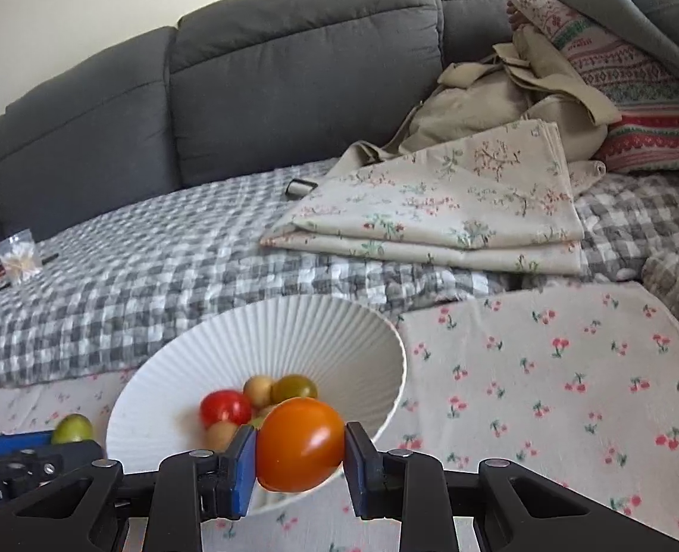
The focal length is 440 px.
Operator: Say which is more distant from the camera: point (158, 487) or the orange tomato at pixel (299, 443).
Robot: The orange tomato at pixel (299, 443).
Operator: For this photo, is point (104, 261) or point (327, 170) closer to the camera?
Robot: Point (104, 261).
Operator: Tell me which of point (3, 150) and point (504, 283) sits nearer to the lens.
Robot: Point (504, 283).
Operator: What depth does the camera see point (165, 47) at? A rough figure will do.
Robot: 36 inches.
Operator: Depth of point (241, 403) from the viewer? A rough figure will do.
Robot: 11 inches.
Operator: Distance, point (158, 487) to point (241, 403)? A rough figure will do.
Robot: 9 inches.
